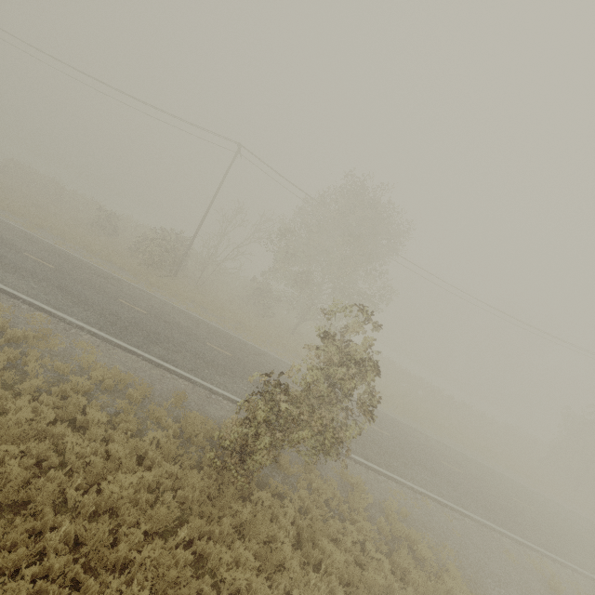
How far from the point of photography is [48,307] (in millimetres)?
11828

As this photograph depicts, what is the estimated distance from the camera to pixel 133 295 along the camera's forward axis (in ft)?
55.6

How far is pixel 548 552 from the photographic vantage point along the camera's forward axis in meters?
13.9

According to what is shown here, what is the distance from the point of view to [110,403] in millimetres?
9117

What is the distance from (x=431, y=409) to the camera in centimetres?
2759

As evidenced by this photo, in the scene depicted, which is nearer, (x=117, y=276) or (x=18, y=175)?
(x=117, y=276)

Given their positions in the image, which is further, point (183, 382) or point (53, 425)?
point (183, 382)

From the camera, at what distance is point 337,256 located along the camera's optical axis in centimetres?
2088

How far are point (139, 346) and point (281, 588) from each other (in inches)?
381

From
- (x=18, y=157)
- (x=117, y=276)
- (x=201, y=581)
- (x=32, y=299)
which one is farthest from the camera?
(x=18, y=157)

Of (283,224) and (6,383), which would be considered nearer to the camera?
(6,383)

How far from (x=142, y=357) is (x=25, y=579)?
26.2ft

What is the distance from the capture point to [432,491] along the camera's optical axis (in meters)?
13.7

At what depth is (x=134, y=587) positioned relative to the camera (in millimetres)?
5082

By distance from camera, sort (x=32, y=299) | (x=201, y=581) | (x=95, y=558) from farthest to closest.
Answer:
(x=32, y=299) → (x=201, y=581) → (x=95, y=558)

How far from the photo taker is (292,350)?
2266 centimetres

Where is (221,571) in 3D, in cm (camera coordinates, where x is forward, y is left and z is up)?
(609, 155, -560)

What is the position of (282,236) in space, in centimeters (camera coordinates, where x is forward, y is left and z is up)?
(2245, 116, 460)

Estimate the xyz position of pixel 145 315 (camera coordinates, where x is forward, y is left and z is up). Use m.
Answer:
(15.24, 7.79, -0.93)
